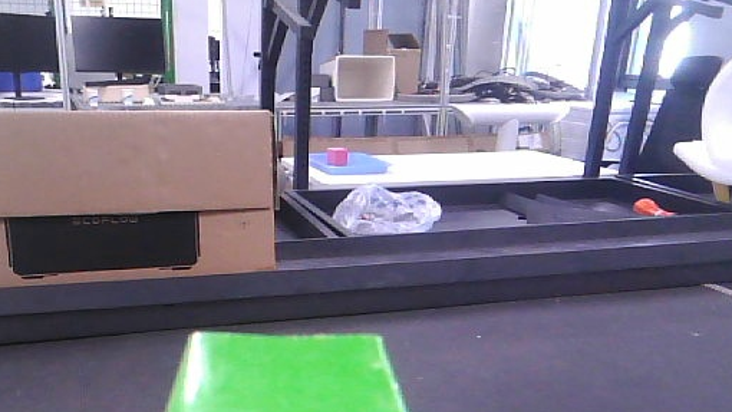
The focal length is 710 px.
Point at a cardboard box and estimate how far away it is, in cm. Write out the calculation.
Location: (16, 198)
Opposite edges: (81, 113), (89, 281)
Span in pixels = √((89 - 81)² + (281 - 113)²) = 168 px
Physical span ≈ 20.9 cm
Distance from the camera = focal length × physical span / span in pixels = 710 × 20.9 / 168 = 88.3 cm
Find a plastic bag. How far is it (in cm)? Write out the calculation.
Location: (369, 210)
Opposite edges: (336, 209), (441, 209)
Span in pixels = 441 - 336 = 105 px
Physical span ≈ 26.2 cm
Distance from the camera = focal length × physical span / span in pixels = 710 × 26.2 / 105 = 177.2 cm
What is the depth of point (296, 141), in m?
1.906
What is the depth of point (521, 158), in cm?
259.8
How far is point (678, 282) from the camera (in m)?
1.137
